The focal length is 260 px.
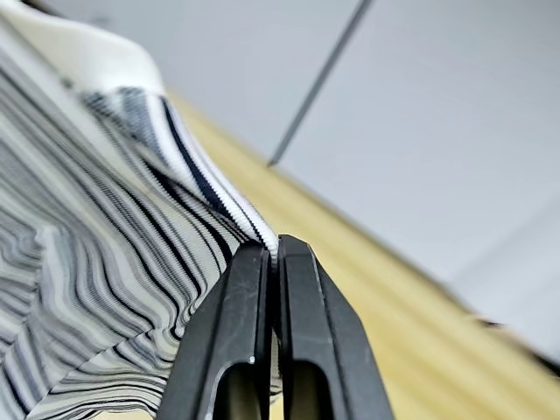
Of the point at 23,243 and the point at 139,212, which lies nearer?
the point at 139,212

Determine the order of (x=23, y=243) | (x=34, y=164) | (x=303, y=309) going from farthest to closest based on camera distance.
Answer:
1. (x=23, y=243)
2. (x=34, y=164)
3. (x=303, y=309)

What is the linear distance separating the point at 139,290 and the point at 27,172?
67mm

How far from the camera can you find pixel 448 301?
735 millimetres

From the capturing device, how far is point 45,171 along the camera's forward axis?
0.349 ft

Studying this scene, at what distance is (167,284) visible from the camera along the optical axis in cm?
11.4

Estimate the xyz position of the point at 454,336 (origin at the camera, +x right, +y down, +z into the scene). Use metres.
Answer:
(0.407, 0.258, 0.621)

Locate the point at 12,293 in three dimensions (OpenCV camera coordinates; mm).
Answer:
(-150, 38, 147)

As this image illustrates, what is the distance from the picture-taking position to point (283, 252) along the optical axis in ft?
0.257

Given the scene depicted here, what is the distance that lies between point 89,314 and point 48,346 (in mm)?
40

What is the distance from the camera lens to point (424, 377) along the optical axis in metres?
0.467

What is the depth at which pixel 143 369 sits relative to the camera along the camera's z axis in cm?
15.0

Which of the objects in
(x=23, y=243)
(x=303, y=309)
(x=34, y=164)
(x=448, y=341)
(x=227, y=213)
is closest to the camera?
(x=303, y=309)

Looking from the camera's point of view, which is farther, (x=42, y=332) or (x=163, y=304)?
(x=42, y=332)

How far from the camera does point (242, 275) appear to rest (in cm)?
7.0

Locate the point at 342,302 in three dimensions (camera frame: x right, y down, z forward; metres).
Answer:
(0.015, 0.018, 0.064)

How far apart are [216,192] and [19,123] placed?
3.19 inches

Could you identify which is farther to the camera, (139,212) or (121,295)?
(121,295)

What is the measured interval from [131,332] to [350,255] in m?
0.566

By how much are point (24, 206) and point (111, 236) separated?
51 mm

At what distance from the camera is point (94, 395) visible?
16.1cm

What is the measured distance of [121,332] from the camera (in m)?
0.139

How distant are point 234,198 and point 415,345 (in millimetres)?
568
